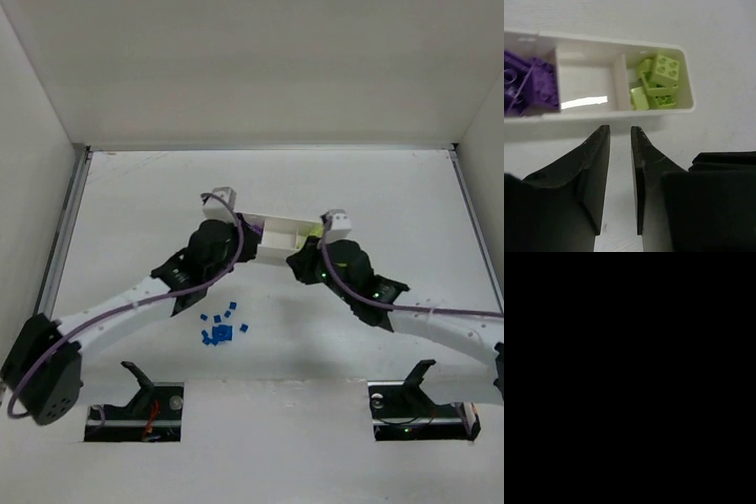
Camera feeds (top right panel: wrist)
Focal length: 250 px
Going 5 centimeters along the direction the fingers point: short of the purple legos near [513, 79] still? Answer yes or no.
yes
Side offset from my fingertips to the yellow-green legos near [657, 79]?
right: 3.8 centimeters
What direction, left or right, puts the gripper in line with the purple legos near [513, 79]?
left
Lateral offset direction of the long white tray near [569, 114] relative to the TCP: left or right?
left
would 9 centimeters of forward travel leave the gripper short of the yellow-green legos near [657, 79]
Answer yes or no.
yes
